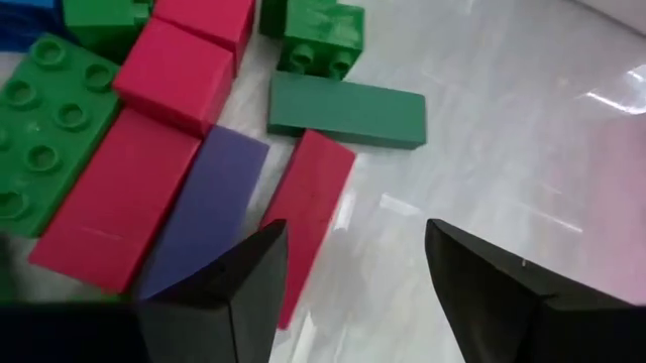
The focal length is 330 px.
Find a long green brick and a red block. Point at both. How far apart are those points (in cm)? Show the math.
Long green brick: at (368, 115), depth ≈ 14.6 cm
Red block: at (99, 233), depth ≈ 10.9 cm
Difference in the image plane ≈ 10.7 cm
Depth difference = 14.6 − 10.9 = 3.7 cm
Distance = √(difference in the image plane² + depth difference²) = √(10.7² + 3.7²) = 11.3 cm
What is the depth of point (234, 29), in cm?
12.1
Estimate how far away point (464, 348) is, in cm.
8.2
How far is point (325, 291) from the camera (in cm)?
14.3
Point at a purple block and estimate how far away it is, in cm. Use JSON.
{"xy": [200, 233], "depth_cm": 11.5}
